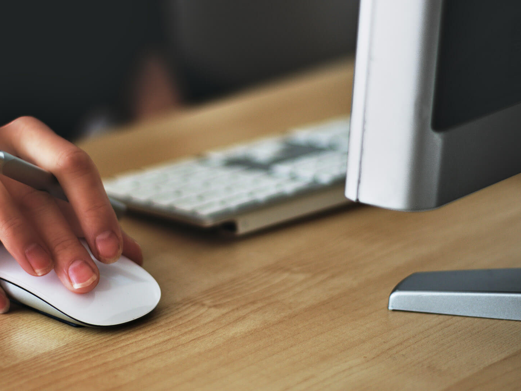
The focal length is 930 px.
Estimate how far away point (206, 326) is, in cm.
47.7
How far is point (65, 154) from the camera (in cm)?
50.5
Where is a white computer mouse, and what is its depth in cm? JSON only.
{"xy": [71, 306], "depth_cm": 46.9}
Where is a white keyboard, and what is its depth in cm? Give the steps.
Position in the image: (246, 181)
Edge pixels: (108, 194), (346, 163)
Span in pixels = √((346 − 108)² + (194 − 163)²) = 240 px
True span ≈ 16.7 cm
Depth = focal length × true span ÷ span in pixels = 930 × 16.7 ÷ 240 = 64.7 cm
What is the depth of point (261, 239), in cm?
59.3
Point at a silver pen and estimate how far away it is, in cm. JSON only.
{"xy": [33, 176], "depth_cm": 49.8}
